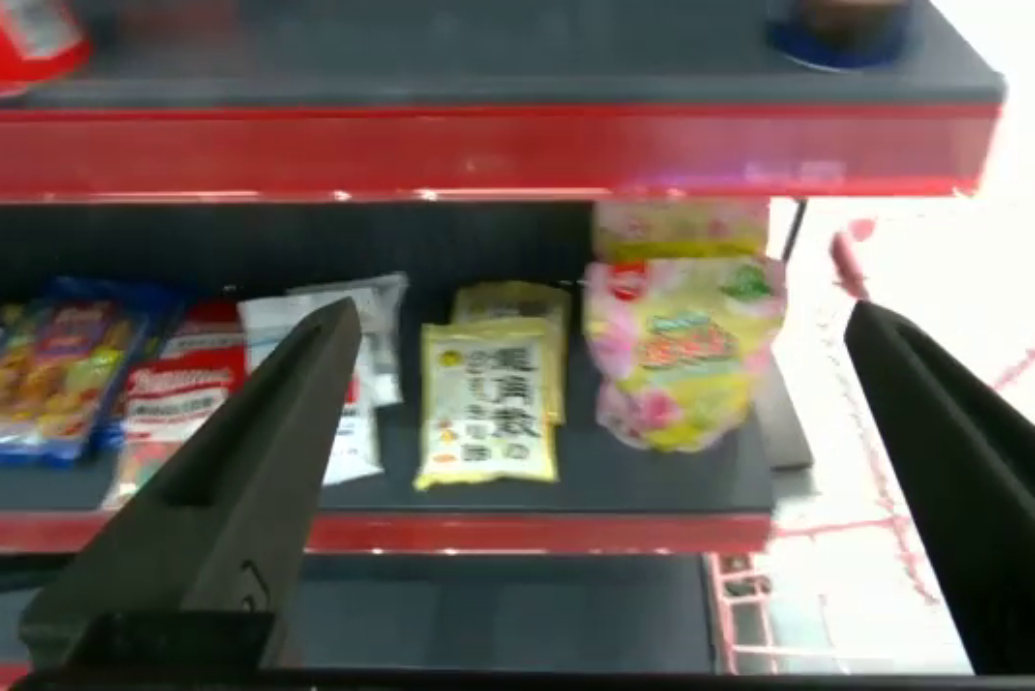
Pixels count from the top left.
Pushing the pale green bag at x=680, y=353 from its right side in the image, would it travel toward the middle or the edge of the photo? the middle
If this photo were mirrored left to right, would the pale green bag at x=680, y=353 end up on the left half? yes
